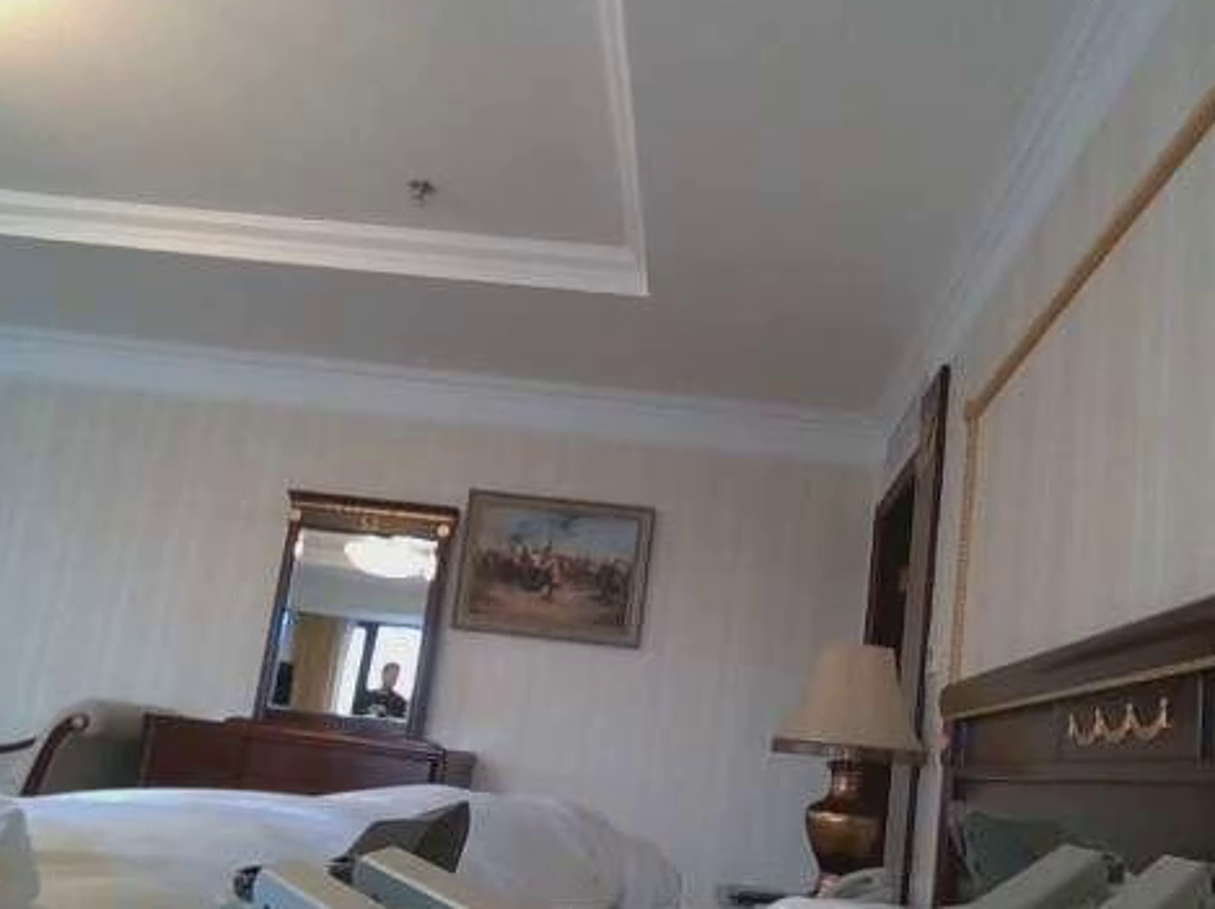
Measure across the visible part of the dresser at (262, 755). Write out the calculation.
Real size ≈ 121.4 cm
Edge pixels: (144, 749), (473, 766)
Size in pixels = sqrt((473 - 144)^2 + (766 - 749)^2) = 329 px
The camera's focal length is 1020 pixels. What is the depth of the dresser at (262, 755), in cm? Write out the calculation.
Distance = focal length * real size / size in pixels = 1020 * 121.4 / 329 = 376.4 cm
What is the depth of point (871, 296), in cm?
330.8
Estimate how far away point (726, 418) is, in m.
4.391
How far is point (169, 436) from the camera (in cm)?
444.9
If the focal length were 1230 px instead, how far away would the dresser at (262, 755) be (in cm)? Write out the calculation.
Distance = focal length * real size / size in pixels = 1230 * 121.4 / 329 = 453.9 cm
